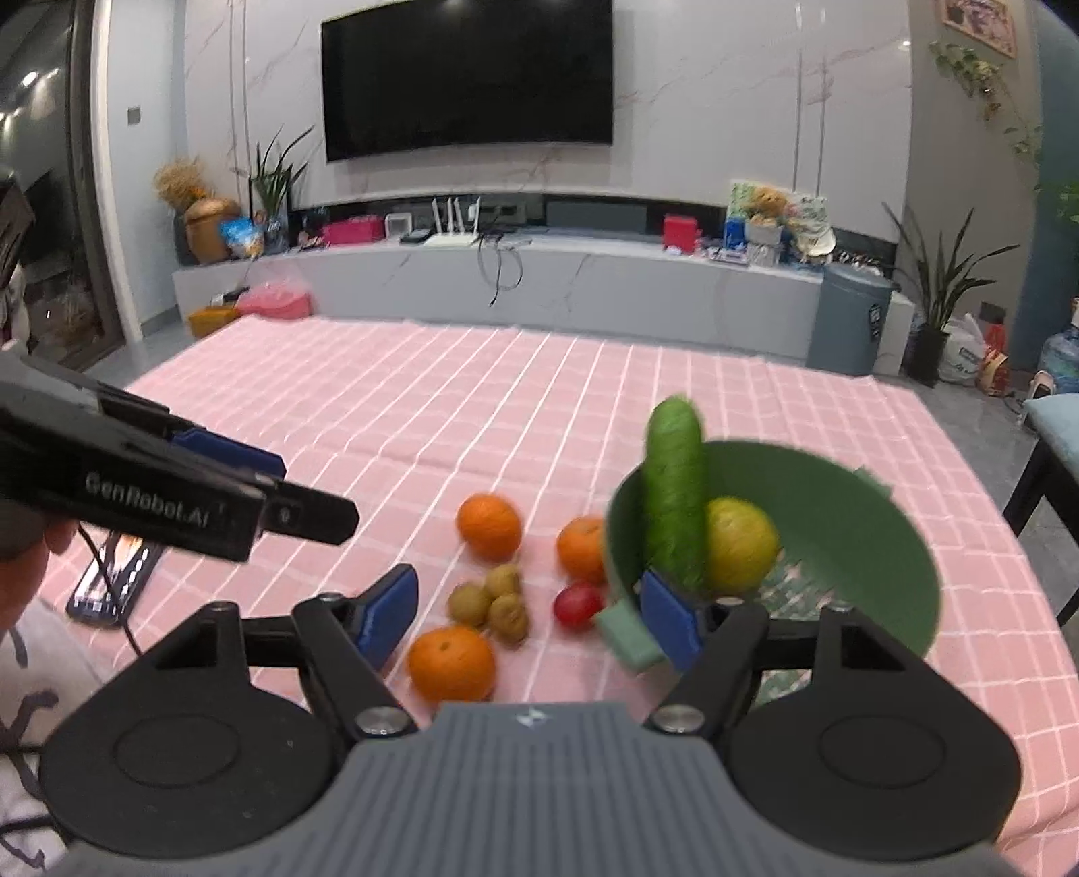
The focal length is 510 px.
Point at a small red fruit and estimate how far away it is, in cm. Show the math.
Location: (578, 606)
Opposite edges: (563, 628), (589, 586)
Apparent size = sqrt((589 - 563)**2 + (628 - 586)**2) = 49 px
True size ~ 2.9 cm
Distance = focal length * true size / apparent size = 510 * 2.9 / 49 = 30.2 cm
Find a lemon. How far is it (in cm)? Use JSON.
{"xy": [740, 544], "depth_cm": 27.1}
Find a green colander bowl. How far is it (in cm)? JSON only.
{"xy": [870, 527], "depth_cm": 26.8}
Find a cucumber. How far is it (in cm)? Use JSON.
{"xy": [675, 496], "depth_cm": 26.0}
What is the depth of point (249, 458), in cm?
19.3
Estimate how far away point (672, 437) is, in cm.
27.2
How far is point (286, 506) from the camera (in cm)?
14.7
